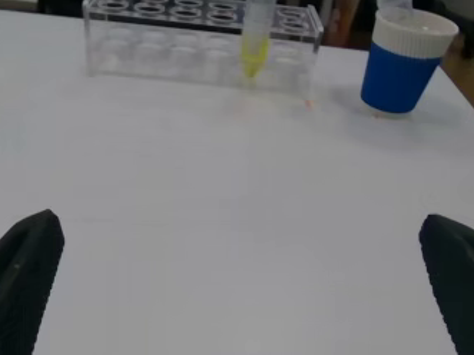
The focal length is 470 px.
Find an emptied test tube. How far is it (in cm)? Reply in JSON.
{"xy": [259, 15], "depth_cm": 45.2}
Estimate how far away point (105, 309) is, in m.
0.278
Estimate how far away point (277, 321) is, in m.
0.284
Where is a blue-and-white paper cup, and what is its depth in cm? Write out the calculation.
Position in the image: (413, 33)
Endpoints: (370, 54), (436, 68)
Size in pixels = sqrt((436 - 370)**2 + (68 - 54)**2) = 67 px
True size ~ 6.4 cm
Depth = focal length * true size / size in pixels = 470 * 6.4 / 67 = 44.9 cm
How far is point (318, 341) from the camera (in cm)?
27.6
